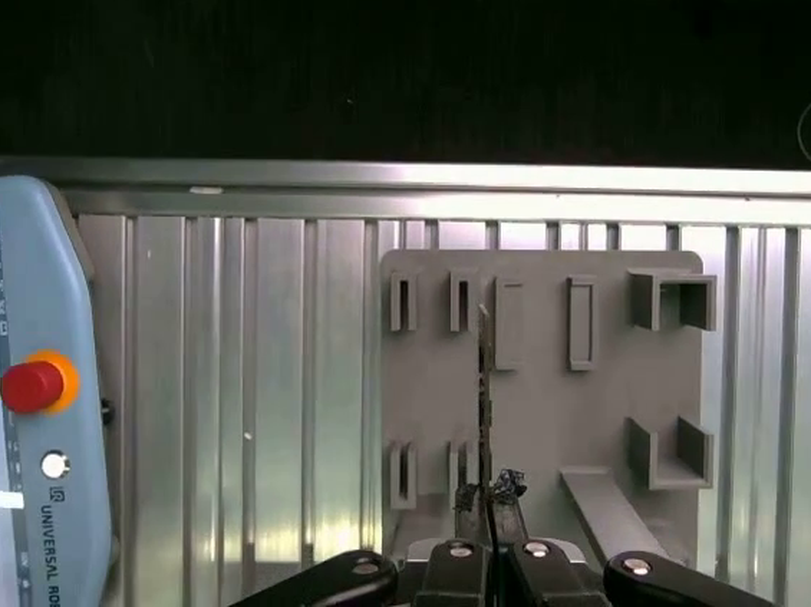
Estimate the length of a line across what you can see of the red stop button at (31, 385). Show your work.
True span ≈ 2.7 cm
Edge pixels: (27, 364), (36, 410)
Apparent span = √((36 − 27)² + (410 − 364)²) = 47 px
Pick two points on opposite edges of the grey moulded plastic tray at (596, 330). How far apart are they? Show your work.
True span ≈ 20.4 cm
Edge pixels: (382, 406), (698, 406)
Apparent span = 698 − 382 = 316 px
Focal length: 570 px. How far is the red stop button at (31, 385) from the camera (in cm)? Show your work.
Distance = focal length × true span / apparent span = 570 × 2.7 / 47 = 32.7 cm
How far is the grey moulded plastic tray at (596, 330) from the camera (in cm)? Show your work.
Distance = focal length × true span / apparent span = 570 × 20.4 / 316 = 36.8 cm
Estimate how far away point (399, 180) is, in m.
0.366
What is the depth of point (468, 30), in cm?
111.5
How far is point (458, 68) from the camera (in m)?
1.116
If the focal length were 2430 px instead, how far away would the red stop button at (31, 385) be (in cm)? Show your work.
Distance = focal length × true span / apparent span = 2430 × 2.7 / 47 = 139.6 cm
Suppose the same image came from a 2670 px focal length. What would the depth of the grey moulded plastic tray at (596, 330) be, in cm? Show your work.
Distance = focal length × true span / apparent span = 2670 × 20.4 / 316 = 172.4 cm
